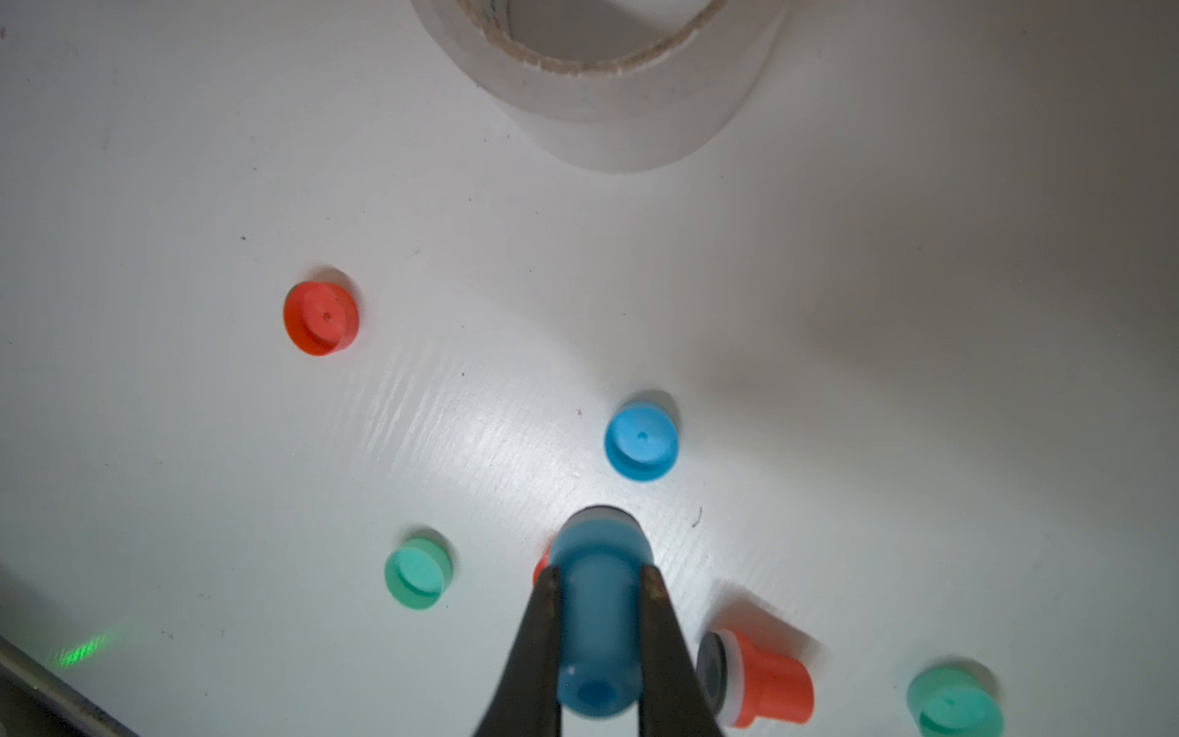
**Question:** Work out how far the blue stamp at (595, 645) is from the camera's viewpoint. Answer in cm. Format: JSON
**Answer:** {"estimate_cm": 7.0}

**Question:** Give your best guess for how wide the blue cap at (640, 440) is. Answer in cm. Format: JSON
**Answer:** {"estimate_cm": 2.6}

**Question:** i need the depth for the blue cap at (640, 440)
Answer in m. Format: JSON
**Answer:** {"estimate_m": 0.148}

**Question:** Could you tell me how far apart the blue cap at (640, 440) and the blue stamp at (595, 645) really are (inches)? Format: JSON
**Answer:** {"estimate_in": 3.2}

